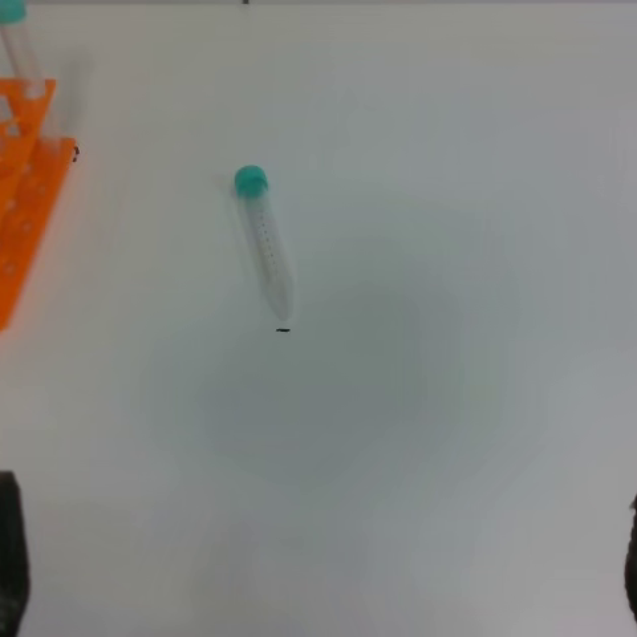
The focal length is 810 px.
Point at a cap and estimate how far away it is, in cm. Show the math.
Position in the image: (250, 181)
Edge pixels: (250, 165), (250, 199)
Apparent size = 199 - 165 = 34 px
Physical size ~ 2.2 cm
Distance from the camera = focal length * physical size / apparent size = 810 * 2.2 / 34 = 52.4 cm
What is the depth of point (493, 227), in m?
0.502
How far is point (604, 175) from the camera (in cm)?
52.8
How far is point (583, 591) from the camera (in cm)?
35.4
